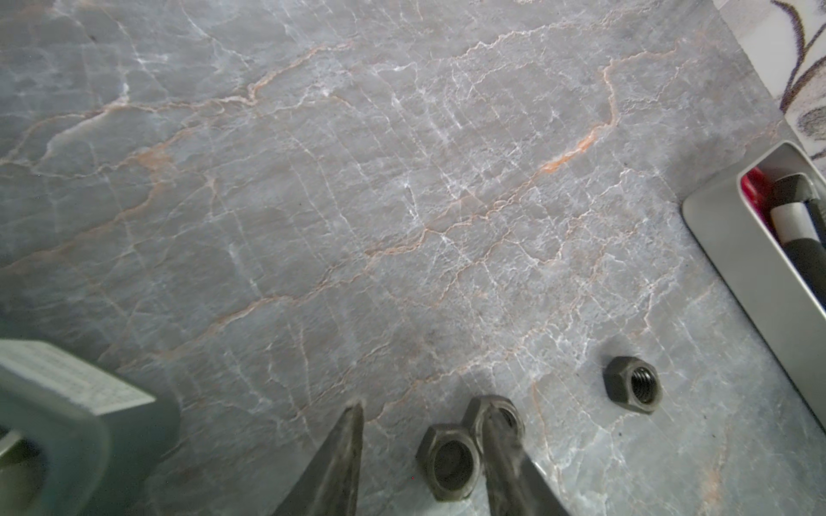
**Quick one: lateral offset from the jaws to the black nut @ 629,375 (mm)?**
94 millimeters right

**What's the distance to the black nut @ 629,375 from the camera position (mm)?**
Approximately 129 millimeters

